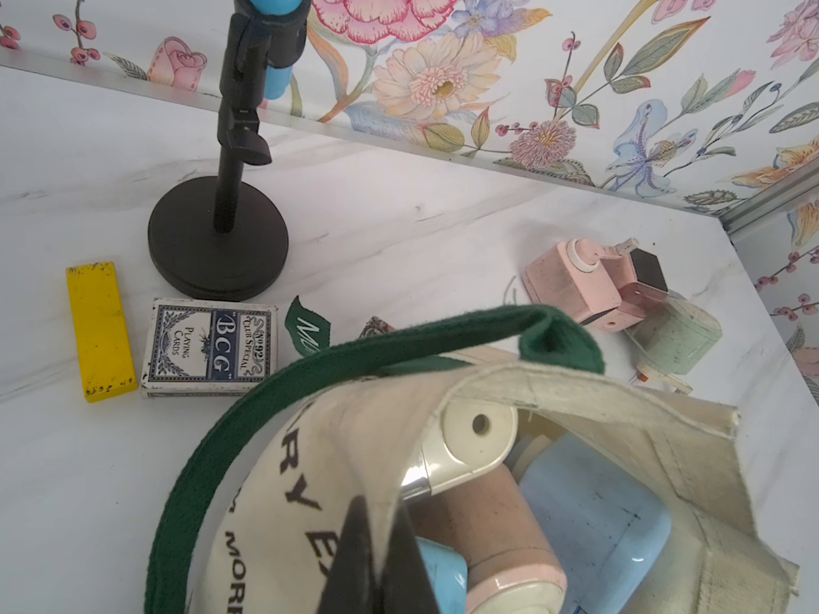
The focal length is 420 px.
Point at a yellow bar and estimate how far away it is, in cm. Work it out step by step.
Pixel: (99, 322)
Endpoints: (90, 265), (111, 395)
Span in the image = sqrt((111 - 90)^2 + (395 - 265)^2) = 132 px
Actual span: about 9.0 cm
Depth = focal length * actual span / span in the image = 420 * 9.0 / 132 = 28.6 cm
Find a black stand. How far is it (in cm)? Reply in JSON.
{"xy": [216, 239], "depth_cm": 34.2}
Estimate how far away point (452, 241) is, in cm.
46.1
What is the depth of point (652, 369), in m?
0.452
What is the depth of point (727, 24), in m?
0.442
